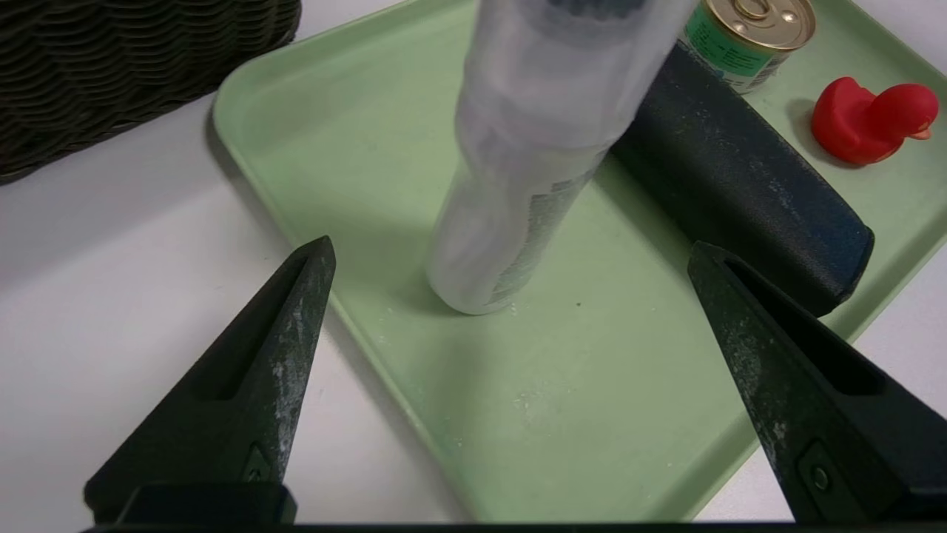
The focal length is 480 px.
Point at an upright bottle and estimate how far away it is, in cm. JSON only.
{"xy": [518, 186], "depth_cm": 11.4}
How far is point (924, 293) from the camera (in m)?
0.24
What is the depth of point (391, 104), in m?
0.24
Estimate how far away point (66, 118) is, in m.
0.19
